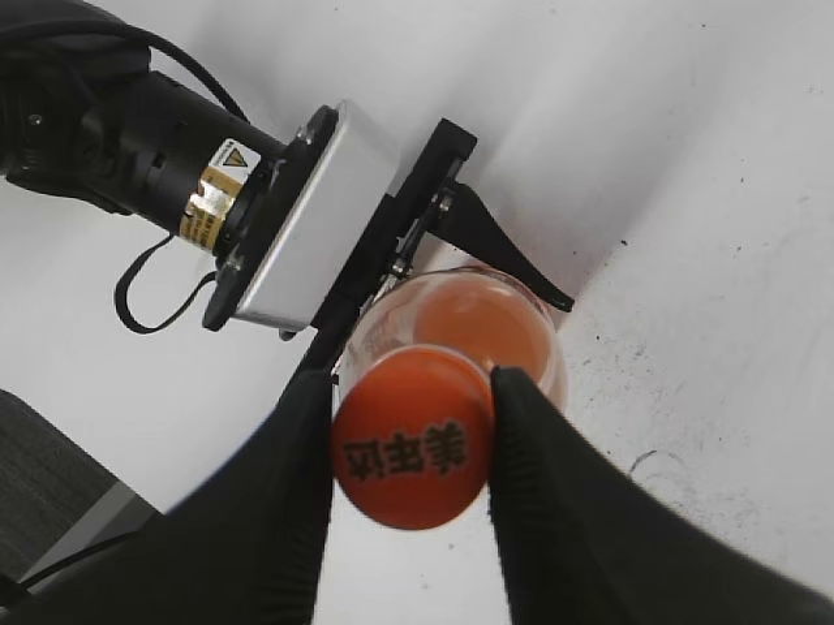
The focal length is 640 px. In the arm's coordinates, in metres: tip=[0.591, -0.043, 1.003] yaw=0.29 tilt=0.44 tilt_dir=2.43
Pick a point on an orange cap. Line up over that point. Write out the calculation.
Orange cap: pixel (412, 426)
Spot straight below the gripper: (413, 422)
Offset right in the picture ~ 0.003 m
Offset up in the picture ~ 0.003 m
Picture right, in the arm's axes = (cos(yaw), sin(yaw)) = (cos(0.29), sin(0.29)) = (0.958, 0.286)
Picture up, in the arm's axes = (-sin(yaw), cos(yaw)) = (-0.286, 0.958)
Move = offset right * picture right + offset up * picture up = 0.003 * (0.958, 0.286) + 0.003 * (-0.286, 0.958) = (0.002, 0.004) m
Goal = tip + move = (0.591, -0.043) + (0.002, 0.004) = (0.593, -0.039) m
Length of the move = sqrt(0.002**2 + 0.004**2) = 0.004 m
Lined up already (within 0.02 m)? 0.004 < 0.02, so yes
